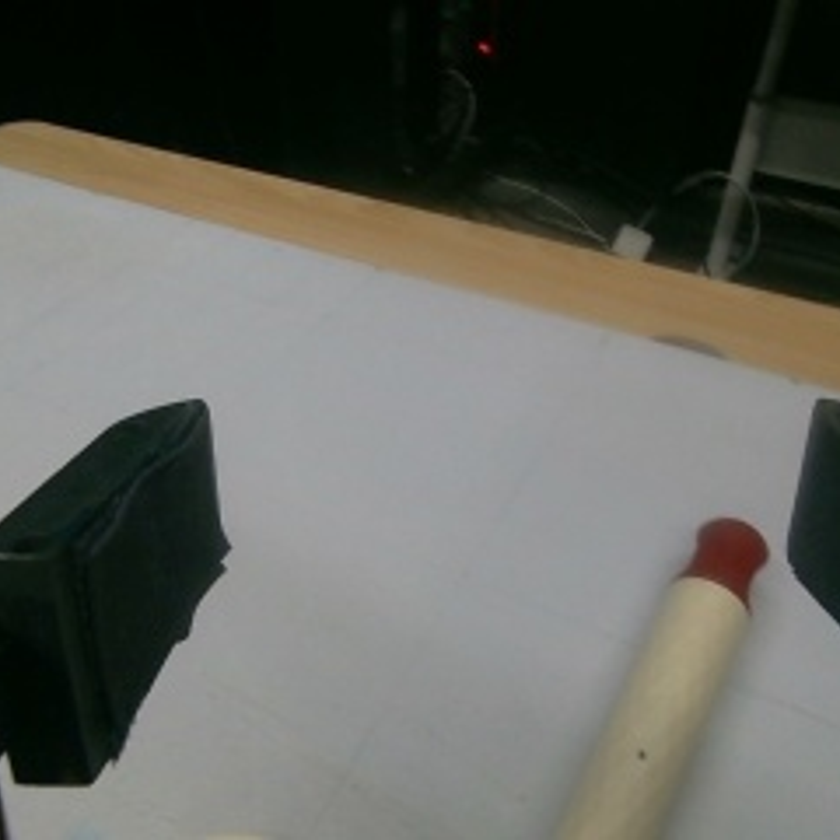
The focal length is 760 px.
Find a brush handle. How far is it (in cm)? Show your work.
Position in the image: (631, 775)
Endpoints: (630, 672), (707, 705)
Size in pixels = √((707 - 630)² + (705 - 672)²) = 84 px
Actual size ≈ 2.0 cm
Distance = focal length · actual size / size in pixels = 760 · 2.0 / 84 = 18.1 cm
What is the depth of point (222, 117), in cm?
143.4
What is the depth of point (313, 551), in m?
0.251
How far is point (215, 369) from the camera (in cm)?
32.4
